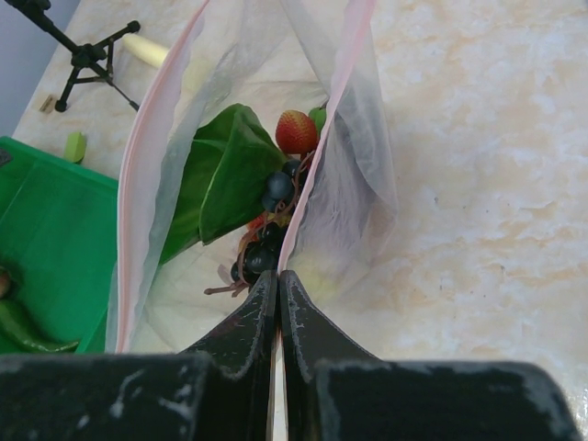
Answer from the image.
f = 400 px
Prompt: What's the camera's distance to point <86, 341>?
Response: I'd estimate 393mm.

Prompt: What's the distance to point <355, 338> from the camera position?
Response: Around 359mm.

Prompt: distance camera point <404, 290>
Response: Around 358mm.

